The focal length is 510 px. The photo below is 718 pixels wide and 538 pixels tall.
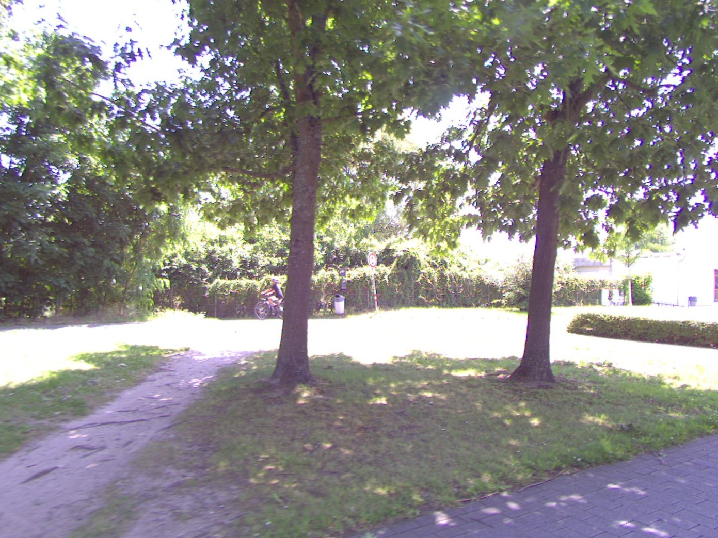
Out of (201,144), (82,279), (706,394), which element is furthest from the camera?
(82,279)

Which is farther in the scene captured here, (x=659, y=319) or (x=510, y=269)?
(x=510, y=269)

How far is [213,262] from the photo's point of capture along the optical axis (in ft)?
78.2

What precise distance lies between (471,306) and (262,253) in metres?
10.2

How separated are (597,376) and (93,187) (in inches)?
541

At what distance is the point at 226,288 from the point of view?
872 inches

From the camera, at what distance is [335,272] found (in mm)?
21251

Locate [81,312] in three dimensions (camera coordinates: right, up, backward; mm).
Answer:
(-8506, -1277, -14925)

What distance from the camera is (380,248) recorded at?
2370 centimetres

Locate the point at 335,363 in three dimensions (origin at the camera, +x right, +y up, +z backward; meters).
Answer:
(-0.41, -1.52, -8.47)

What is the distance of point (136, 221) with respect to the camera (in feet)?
52.4

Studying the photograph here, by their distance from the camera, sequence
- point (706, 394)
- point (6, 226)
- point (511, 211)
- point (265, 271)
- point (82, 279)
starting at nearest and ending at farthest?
point (706, 394), point (511, 211), point (6, 226), point (82, 279), point (265, 271)

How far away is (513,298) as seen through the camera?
79.7ft

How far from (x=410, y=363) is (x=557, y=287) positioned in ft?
77.5

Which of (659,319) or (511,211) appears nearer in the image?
(511,211)

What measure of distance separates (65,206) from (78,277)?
155 inches

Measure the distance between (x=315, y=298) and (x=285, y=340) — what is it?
15.5m

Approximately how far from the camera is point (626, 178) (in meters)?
7.46

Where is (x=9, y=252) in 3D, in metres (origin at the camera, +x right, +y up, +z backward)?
(-9.10, 0.41, -12.56)

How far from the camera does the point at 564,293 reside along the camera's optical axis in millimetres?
30311

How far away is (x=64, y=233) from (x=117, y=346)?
21.7 feet

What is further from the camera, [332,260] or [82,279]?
[332,260]

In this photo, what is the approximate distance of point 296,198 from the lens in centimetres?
676
